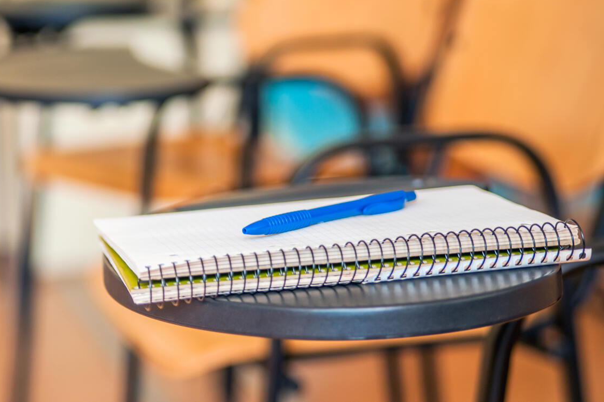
Along the camera's viewing axis, the metal spiral wire at pixel (371, 261) is 83.3 cm out.
The depth of the spiral notebook at pixel (333, 244) is 82.6 cm.
The pen grip at pixel (289, 221) sits 86.9 cm from the camera.
From the pen clip at pixel (384, 207) to the pen grip at pixel (289, 221) it is 8.7 cm.
From where the picture was taken, the spot at (322, 298) is about 82.3 cm away.
